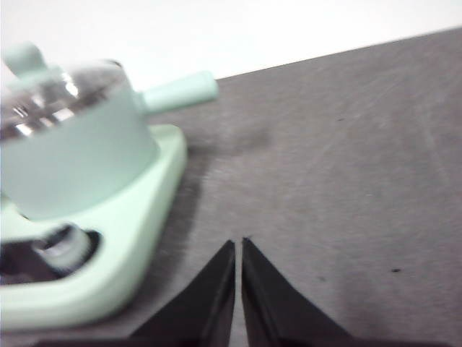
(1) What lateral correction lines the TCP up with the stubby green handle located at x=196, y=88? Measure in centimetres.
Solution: 4.1 centimetres to the left, roughly.
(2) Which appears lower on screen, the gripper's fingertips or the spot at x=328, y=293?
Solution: The spot at x=328, y=293 is lower in the photo.
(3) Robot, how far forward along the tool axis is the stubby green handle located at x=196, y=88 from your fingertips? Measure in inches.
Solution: Approx. 9.1 inches.
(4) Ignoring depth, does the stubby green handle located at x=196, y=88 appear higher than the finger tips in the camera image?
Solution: Yes.
